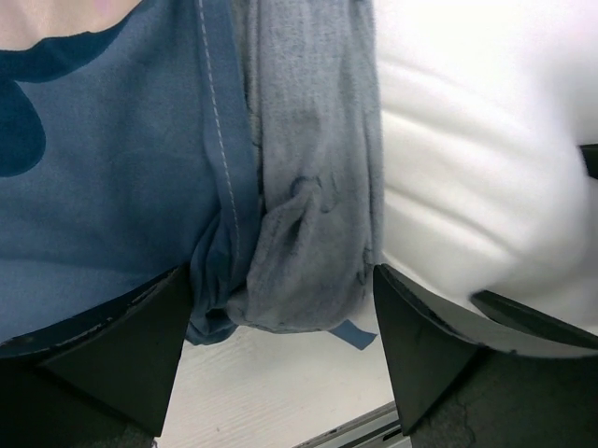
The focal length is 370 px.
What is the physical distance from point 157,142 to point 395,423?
34.1 centimetres

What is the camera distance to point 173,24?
0.421 ft

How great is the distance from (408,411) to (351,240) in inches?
2.47

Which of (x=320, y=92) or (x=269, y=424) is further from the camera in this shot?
(x=269, y=424)

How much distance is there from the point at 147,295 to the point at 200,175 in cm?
4.9

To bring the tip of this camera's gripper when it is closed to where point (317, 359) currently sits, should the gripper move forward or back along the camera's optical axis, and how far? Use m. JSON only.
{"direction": "forward", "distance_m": 0.169}

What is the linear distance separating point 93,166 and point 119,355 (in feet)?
0.27

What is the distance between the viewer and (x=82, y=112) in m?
0.13

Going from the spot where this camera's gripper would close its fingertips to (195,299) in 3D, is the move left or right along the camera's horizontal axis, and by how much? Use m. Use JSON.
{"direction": "left", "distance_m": 0.035}

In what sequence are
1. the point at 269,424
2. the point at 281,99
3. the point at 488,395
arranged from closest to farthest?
1. the point at 488,395
2. the point at 281,99
3. the point at 269,424

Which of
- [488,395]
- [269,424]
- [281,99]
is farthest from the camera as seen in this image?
[269,424]

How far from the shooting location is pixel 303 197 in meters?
0.13

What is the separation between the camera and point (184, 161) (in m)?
0.14

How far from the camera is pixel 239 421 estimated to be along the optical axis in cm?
29.6

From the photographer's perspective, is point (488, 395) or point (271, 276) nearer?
point (488, 395)

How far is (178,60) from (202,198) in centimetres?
5.0

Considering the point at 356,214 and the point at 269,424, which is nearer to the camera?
the point at 356,214

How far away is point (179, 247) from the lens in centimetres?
14.5

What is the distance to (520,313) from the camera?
0.518 feet

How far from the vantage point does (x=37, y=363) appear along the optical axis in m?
0.06

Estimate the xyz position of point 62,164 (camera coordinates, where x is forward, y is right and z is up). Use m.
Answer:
(0.137, -0.089, 0.024)

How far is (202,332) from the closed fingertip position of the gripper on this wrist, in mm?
47

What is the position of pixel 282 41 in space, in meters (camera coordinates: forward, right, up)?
(0.122, -0.005, 0.063)

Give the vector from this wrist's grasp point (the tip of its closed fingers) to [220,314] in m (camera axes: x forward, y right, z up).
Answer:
(0.005, -0.027, -0.019)

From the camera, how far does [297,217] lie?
0.13 m

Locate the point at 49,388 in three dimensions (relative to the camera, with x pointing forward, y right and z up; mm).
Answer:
(63, -43, -28)
